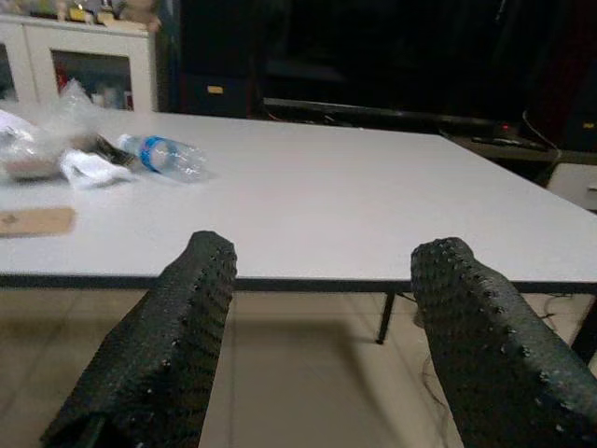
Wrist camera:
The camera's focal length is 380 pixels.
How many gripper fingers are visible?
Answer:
Two.
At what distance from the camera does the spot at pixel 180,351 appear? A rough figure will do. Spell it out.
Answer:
six centimetres
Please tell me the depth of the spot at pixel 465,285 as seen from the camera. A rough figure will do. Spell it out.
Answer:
eight centimetres
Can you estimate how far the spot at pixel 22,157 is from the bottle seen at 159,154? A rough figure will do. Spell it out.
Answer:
sixteen centimetres
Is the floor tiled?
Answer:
Yes, it is.
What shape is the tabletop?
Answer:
The tabletop is rectangular.
